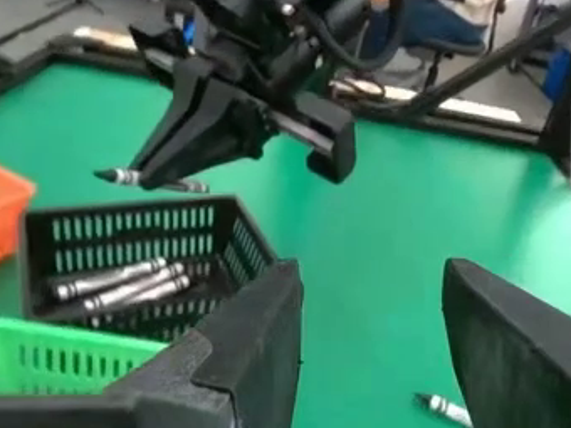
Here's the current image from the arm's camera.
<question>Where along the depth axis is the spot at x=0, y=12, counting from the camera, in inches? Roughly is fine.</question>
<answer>117</answer>
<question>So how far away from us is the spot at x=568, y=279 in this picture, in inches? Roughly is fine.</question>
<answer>20</answer>
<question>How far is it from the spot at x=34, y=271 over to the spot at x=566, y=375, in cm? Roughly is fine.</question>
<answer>36</answer>
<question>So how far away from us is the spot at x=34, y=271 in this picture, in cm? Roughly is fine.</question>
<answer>37</answer>
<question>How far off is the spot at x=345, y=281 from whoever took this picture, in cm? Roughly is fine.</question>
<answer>46</answer>
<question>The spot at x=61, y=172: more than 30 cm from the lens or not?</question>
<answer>yes</answer>
